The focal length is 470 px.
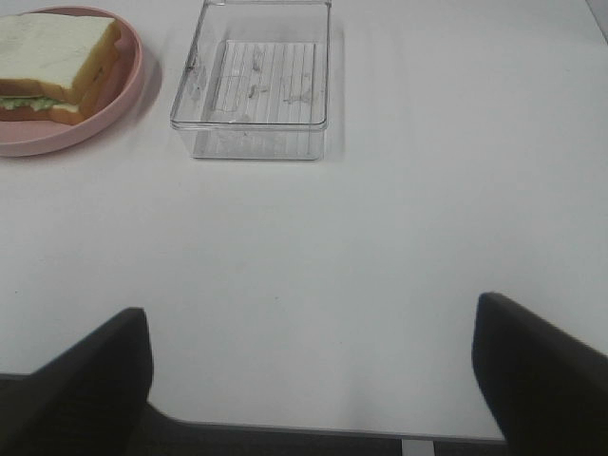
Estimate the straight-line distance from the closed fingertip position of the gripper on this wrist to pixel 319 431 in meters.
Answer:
0.21

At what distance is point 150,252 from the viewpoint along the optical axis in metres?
0.38

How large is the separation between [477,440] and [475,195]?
0.19 meters

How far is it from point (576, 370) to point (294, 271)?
0.29m

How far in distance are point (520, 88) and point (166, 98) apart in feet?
1.15

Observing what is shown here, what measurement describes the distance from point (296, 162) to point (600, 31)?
0.37m

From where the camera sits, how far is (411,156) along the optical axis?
42.8 centimetres

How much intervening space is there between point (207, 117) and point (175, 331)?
0.21 metres

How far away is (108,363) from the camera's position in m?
0.10

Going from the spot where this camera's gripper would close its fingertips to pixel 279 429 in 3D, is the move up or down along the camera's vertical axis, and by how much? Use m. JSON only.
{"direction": "down", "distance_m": 0.108}

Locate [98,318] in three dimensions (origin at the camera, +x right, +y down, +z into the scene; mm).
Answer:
(-150, 79, 350)

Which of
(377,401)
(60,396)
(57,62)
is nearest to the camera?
(60,396)

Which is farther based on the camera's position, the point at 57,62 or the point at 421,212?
the point at 57,62

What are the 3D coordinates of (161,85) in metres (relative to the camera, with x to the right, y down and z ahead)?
(-0.146, -0.128, 0.491)

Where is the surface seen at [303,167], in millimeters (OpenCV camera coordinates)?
(0, -39, 425)

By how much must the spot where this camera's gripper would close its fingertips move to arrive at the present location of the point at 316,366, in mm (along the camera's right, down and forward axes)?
(9, 75, 205)

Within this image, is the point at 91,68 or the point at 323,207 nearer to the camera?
the point at 323,207

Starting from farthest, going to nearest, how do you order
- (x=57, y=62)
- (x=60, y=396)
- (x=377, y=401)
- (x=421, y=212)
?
(x=57, y=62), (x=421, y=212), (x=377, y=401), (x=60, y=396)

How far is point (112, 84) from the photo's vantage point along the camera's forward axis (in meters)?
0.49

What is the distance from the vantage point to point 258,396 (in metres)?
0.32

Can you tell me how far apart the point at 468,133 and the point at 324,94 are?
0.14m

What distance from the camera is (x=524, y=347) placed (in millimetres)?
93

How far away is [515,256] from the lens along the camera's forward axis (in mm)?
368

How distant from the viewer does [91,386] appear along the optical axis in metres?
0.09

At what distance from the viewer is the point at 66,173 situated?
42.9 centimetres

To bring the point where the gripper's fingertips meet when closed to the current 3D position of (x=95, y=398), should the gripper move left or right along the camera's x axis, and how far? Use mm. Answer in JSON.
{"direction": "left", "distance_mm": 39}

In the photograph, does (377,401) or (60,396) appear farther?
(377,401)
